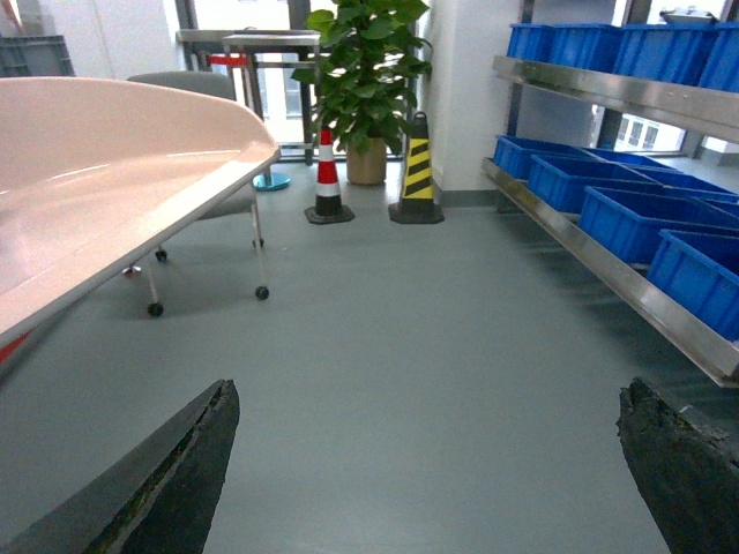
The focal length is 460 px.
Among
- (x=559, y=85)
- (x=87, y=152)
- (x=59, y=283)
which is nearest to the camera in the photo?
(x=59, y=283)

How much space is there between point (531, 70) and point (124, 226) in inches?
95.06

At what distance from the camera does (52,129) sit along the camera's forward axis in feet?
0.91

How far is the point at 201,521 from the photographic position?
83 mm

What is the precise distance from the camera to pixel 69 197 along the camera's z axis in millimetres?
262

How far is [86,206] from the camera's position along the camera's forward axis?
0.844 feet

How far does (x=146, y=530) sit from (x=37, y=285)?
0.519 feet

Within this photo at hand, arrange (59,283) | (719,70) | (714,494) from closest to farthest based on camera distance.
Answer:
(714,494) → (59,283) → (719,70)

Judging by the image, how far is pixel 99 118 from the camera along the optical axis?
0.943 feet

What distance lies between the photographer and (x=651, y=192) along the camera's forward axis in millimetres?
2039

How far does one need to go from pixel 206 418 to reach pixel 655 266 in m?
1.70

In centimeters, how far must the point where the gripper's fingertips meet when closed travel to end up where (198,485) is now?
4.6

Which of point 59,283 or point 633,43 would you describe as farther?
point 633,43

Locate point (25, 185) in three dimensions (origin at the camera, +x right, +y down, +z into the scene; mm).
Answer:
(-201, -59, 266)

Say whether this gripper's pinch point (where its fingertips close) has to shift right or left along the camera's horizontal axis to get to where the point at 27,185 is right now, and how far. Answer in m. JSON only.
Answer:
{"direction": "left", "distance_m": 0.210}

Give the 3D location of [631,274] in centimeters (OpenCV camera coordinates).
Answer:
(86.7, -4.6, 156.1)

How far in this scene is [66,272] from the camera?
191 mm

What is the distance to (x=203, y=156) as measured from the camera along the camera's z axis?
0.30 metres

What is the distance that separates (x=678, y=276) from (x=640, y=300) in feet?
0.49

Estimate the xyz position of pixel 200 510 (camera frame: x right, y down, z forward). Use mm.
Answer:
(-32, 41, 84)

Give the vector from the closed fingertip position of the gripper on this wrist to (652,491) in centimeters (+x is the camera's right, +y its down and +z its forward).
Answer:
(4.2, 1.5, -1.7)

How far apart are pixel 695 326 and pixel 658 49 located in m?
0.87

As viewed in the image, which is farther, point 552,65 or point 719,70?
point 552,65

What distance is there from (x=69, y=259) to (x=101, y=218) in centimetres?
6.1

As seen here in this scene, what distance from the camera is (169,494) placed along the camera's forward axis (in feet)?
0.23

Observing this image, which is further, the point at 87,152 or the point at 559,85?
the point at 559,85

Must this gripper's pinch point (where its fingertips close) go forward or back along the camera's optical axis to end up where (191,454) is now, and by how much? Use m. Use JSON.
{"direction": "back", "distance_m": 0.025}
